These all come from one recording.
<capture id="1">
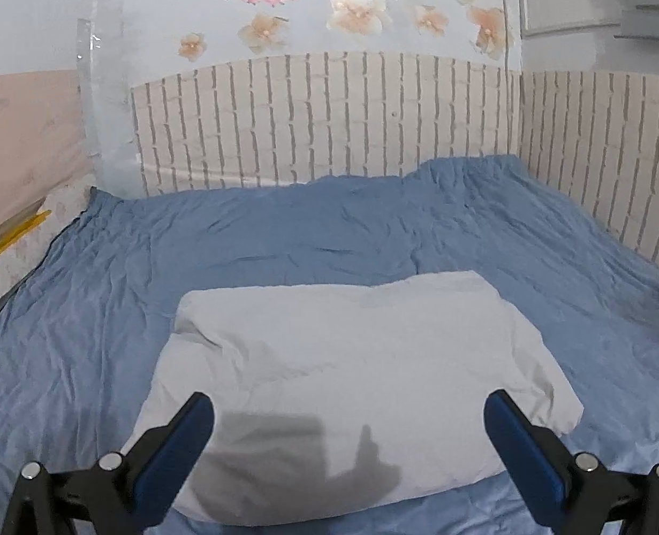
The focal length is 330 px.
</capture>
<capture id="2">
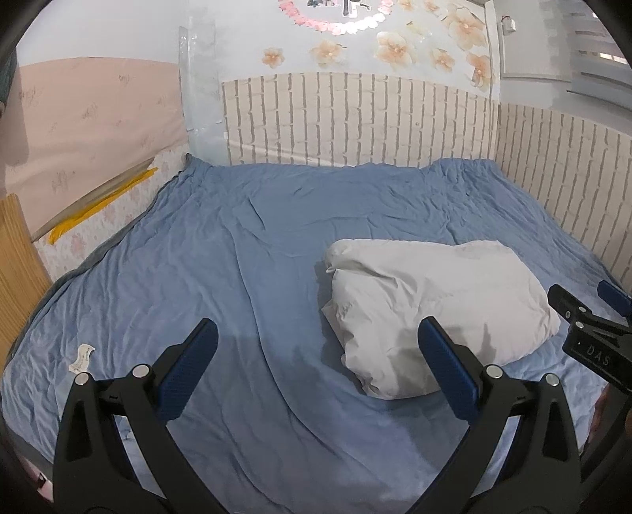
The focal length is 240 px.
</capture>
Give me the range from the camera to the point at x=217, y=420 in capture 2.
Estimated at 312 mm.
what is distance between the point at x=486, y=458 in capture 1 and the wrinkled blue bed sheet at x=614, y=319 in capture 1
They're about 582 mm apart.
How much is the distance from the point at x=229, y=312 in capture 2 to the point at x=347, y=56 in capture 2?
Best guess: 1493 mm.
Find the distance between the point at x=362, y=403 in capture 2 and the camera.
341 mm from the camera.
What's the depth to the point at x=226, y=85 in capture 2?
Maybe 1247 mm.
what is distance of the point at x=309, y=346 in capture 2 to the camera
I'd say 450 mm.
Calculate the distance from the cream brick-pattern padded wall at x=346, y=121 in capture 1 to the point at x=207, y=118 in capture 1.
The distance is about 600 mm.
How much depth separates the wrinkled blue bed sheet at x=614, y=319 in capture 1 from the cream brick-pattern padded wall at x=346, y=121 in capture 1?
The gap is 741 mm.
